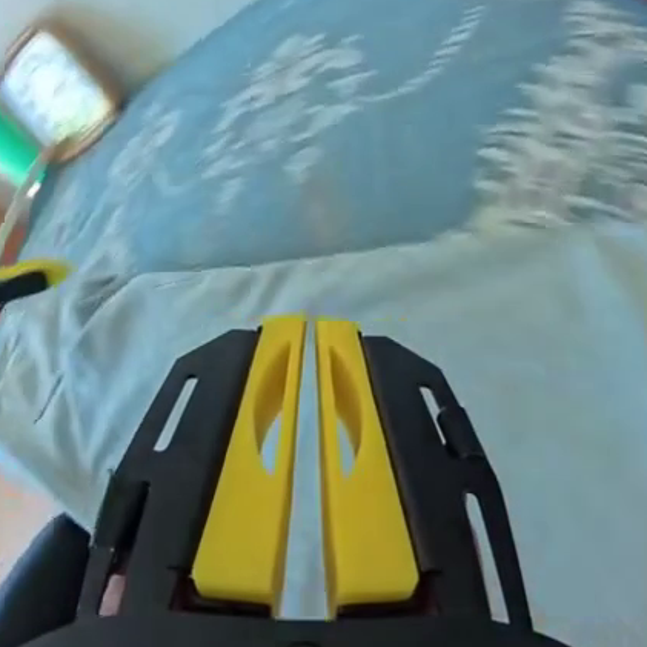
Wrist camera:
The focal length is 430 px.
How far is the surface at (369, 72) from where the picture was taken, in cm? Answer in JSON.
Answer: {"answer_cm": 44.8}
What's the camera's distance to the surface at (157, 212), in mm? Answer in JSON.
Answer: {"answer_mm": 603}
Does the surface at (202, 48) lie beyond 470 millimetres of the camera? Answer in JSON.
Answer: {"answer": true}
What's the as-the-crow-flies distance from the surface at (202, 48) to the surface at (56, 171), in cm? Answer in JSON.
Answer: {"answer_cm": 62.7}
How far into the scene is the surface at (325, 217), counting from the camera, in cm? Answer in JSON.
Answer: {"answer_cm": 39.5}
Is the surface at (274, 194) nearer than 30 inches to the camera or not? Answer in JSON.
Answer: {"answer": true}
